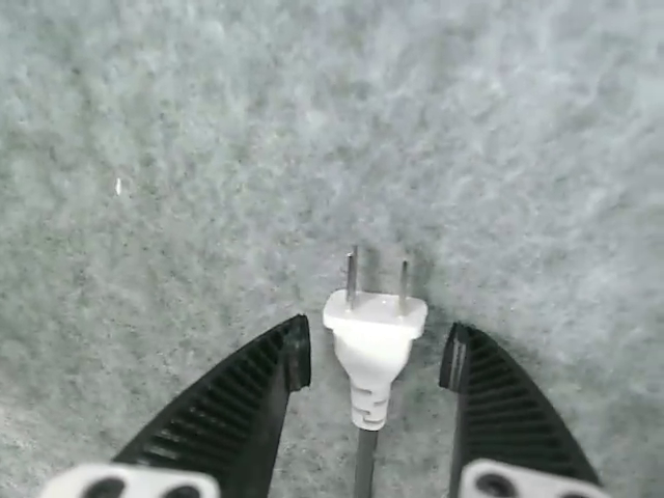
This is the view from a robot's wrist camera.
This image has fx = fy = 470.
The estimated depth of the surface at 407,188 from the camera is eleven centimetres.
The grey carpet at pixel 208,125 appears at a camera distance of eleven centimetres.
Between the surface at 211,261 and the surface at 205,91, the more distant from the lens is the surface at 211,261.
A string stretched from the white two-prong plug at pixel 374,324 to the surface at 256,240 would measure four centimetres.
